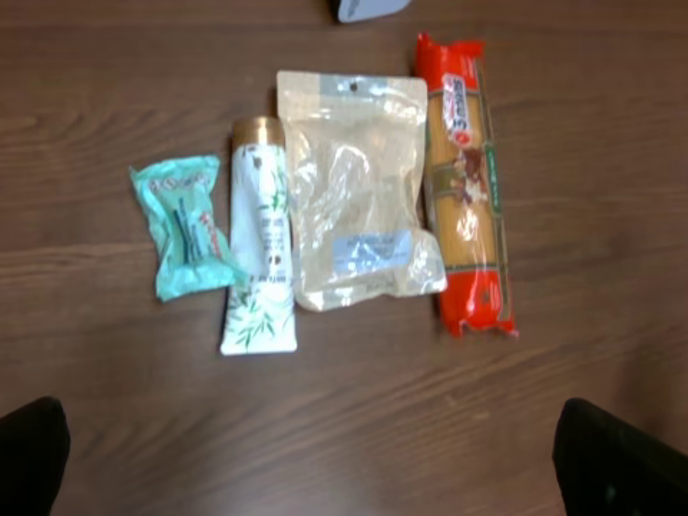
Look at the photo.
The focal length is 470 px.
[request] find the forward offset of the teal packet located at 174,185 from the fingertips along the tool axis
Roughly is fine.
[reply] Approximately 13 inches.
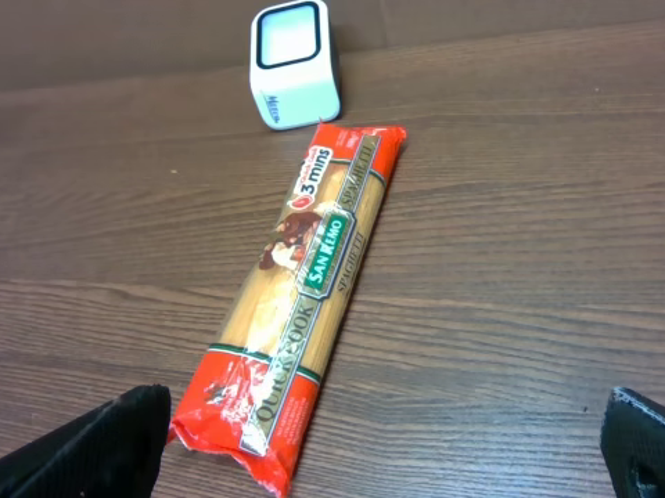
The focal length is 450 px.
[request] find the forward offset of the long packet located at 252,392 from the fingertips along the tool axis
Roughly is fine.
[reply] Approximately 5 inches.
